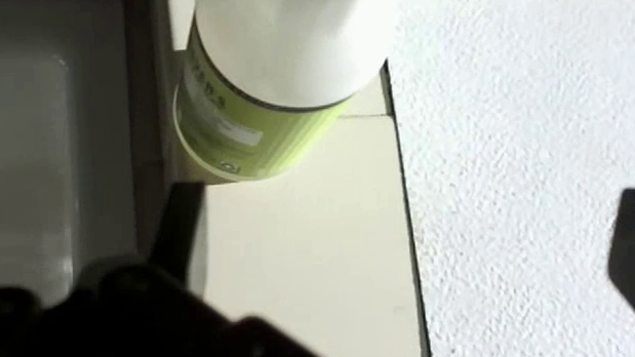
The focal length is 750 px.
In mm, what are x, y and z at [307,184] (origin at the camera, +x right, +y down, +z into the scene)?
(-5, 3, 370)

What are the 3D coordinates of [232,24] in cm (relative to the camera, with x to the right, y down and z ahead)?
(-2.7, -4.9, 23.4)

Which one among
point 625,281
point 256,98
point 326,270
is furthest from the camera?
point 326,270

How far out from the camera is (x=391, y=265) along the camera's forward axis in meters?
0.37

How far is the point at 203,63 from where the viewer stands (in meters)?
0.26

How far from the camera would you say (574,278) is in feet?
1.31

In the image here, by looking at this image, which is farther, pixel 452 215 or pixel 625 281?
pixel 452 215

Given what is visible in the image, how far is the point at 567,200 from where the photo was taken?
409 mm

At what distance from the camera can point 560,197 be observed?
40.8cm

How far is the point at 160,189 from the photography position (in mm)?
436

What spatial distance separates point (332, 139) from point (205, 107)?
0.11m

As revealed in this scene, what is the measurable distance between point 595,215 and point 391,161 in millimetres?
116

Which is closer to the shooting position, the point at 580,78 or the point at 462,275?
the point at 462,275

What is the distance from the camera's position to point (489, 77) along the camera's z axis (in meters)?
0.41

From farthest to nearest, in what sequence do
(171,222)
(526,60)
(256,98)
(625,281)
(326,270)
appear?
1. (526,60)
2. (326,270)
3. (256,98)
4. (625,281)
5. (171,222)

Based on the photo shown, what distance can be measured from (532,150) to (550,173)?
1.5 centimetres

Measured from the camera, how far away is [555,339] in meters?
0.39

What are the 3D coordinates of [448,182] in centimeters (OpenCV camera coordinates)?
(6.7, 0.1, 39.2)

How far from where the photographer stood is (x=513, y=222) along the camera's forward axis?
0.40 m

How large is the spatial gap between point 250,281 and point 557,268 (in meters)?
0.16

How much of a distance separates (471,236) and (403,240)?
1.44 inches

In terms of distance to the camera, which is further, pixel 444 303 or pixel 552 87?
pixel 552 87

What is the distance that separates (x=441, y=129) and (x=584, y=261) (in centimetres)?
10.0
